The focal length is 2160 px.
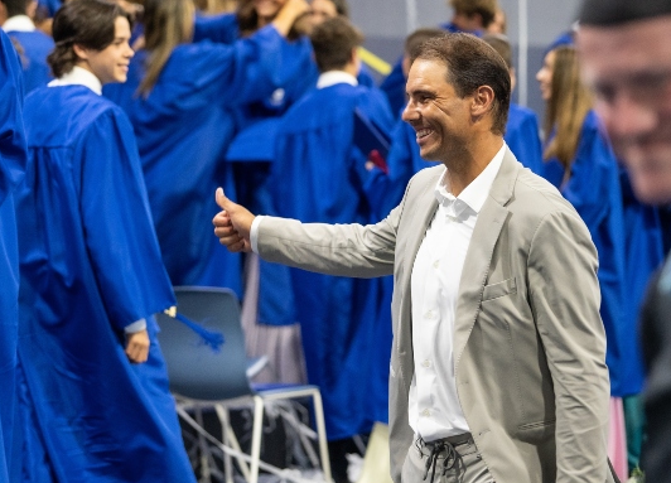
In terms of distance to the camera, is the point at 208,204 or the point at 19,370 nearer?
the point at 19,370

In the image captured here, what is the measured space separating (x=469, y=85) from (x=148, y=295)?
7.67 feet

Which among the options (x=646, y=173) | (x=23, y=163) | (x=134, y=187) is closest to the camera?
(x=646, y=173)

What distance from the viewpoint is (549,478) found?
421 centimetres

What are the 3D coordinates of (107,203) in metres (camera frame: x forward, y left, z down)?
(6.52, 0.69, -0.11)

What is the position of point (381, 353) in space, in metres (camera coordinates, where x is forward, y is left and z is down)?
(9.11, -0.19, 0.47)

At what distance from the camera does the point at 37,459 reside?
21.5 ft

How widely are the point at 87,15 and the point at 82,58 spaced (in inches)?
6.3

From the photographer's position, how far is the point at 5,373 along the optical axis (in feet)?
18.4

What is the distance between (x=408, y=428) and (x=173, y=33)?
5503 mm

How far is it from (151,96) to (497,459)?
6254 millimetres

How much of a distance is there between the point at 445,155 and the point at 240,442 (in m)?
5.21

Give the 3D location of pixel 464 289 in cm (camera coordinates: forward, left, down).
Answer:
(414, -25, 9)

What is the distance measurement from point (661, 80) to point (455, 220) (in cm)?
267

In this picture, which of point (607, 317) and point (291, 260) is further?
point (607, 317)

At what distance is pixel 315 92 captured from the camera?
389 inches

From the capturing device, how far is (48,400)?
6664mm

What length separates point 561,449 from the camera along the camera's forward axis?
4053 mm

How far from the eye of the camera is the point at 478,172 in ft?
14.4

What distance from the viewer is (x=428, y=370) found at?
428cm

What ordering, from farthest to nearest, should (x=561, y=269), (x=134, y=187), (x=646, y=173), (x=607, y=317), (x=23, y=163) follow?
1. (x=607, y=317)
2. (x=134, y=187)
3. (x=23, y=163)
4. (x=561, y=269)
5. (x=646, y=173)

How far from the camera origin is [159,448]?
660cm
